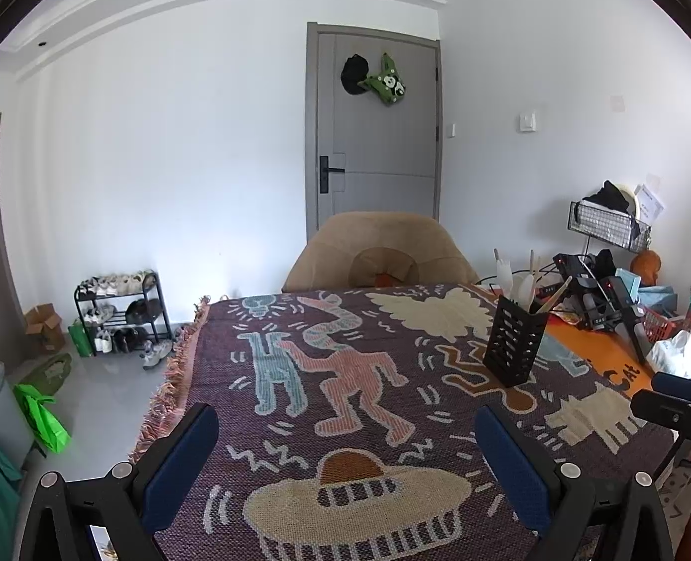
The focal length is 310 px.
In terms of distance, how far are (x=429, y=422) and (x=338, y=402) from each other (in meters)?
0.120

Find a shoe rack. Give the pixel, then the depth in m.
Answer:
(119, 312), 1.678 m

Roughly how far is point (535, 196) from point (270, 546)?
1.390 metres

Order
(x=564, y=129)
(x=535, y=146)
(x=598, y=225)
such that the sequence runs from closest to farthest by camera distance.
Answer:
(x=598, y=225) < (x=564, y=129) < (x=535, y=146)

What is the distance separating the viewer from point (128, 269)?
1.697 meters

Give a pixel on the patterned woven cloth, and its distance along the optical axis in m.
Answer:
[343, 417], 0.347 m

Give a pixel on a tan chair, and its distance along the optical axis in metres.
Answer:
(378, 252), 0.928 metres

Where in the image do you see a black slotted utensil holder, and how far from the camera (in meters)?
[513,341], 0.383 meters

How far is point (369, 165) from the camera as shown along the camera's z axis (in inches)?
71.42

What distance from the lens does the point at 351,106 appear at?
1.659 meters

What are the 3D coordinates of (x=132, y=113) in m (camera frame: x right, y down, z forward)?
(-1.310, -1.099, 1.362)

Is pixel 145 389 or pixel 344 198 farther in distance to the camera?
pixel 344 198

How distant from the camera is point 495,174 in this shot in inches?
52.82

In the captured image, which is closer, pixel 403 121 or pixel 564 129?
pixel 564 129

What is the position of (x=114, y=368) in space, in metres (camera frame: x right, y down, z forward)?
(-1.455, 0.504, 1.466)

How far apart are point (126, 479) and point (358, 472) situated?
26.6 cm

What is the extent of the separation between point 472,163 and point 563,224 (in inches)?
28.92

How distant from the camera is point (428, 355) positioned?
475 mm

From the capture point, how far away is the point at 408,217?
37.25 inches

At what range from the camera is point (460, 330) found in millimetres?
554

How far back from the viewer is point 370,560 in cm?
17.4
